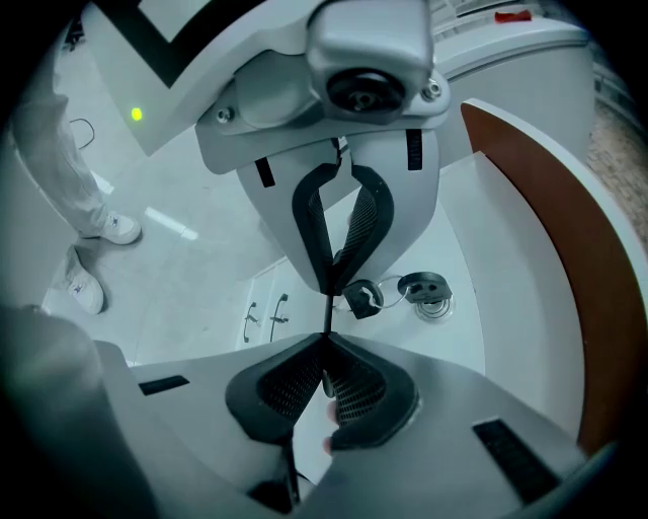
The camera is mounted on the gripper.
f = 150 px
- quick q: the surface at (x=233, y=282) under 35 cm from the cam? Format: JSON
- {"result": false}
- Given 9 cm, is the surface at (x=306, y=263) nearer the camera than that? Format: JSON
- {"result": false}
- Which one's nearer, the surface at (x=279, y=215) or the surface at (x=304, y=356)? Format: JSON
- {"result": "surface at (x=304, y=356)"}
